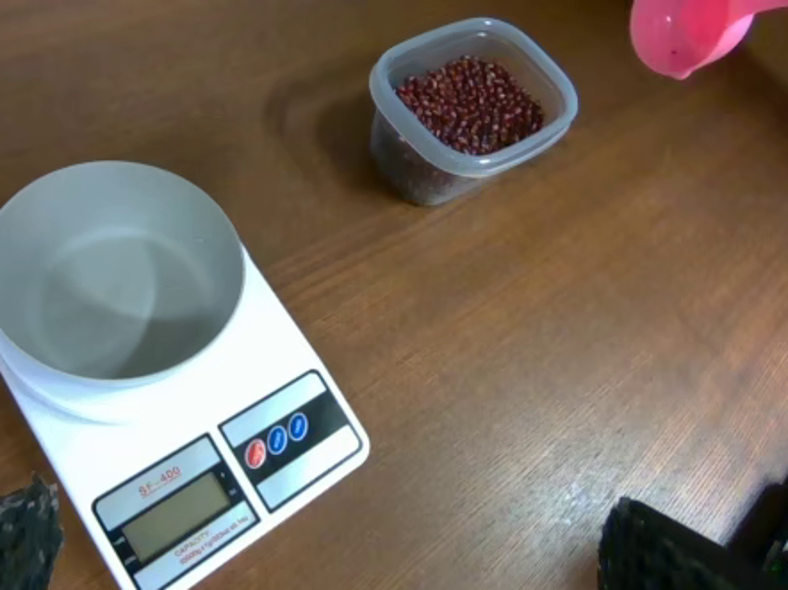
1. Knock the blue button at (296, 425) into the display: which way does the display go on camera, right or left?
Left.
2. In the camera's view, would moving the gripper a little to the left bring it sideways nearer to the display?
Yes.
3. If this photo were flipped upside down, would the display appear above the blue button at (296, 425)?
Yes.
